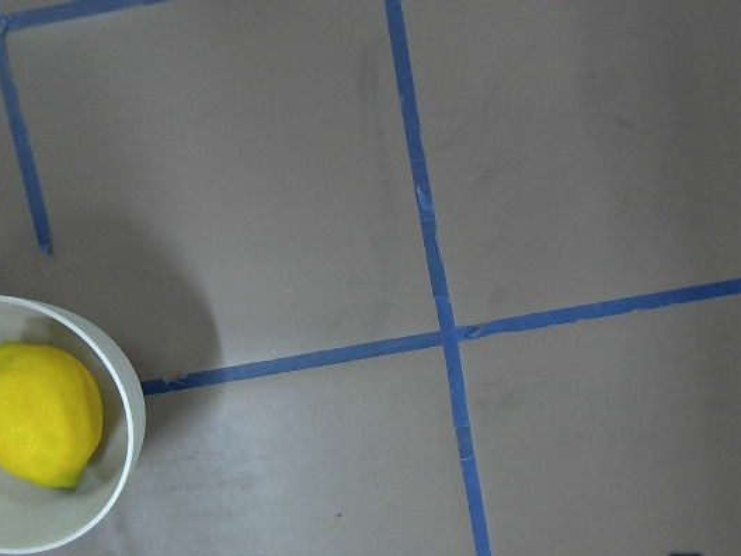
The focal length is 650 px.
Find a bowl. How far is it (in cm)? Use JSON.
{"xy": [48, 531], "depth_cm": 38.8}
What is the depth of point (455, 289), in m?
0.423
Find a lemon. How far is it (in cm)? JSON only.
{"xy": [37, 414], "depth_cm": 37.7}
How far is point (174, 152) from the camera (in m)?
0.409
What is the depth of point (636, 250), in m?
0.419
